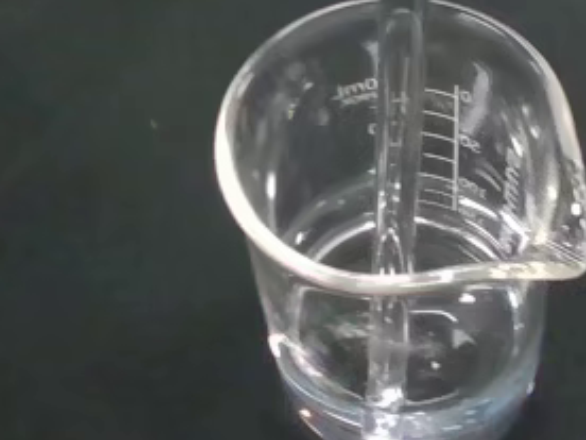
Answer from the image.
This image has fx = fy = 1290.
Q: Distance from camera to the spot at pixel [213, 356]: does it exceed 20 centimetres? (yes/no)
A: Yes.
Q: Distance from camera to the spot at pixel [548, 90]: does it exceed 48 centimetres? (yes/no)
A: No.
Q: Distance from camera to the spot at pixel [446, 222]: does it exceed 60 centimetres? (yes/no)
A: No.
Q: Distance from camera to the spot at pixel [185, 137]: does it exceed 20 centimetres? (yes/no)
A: Yes.
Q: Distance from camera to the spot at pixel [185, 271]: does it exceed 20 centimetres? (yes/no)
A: Yes.
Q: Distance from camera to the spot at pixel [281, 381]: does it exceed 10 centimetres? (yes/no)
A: Yes.
